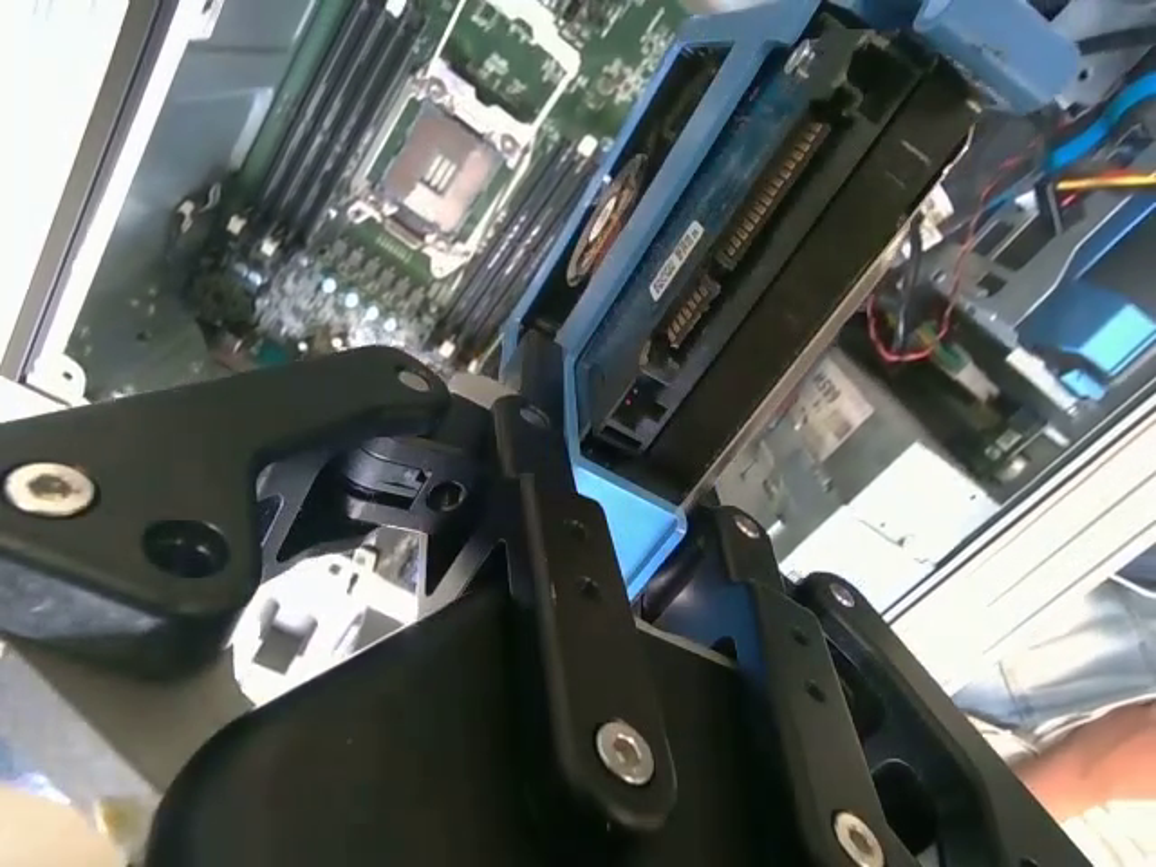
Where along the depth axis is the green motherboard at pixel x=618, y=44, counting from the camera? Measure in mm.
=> 373
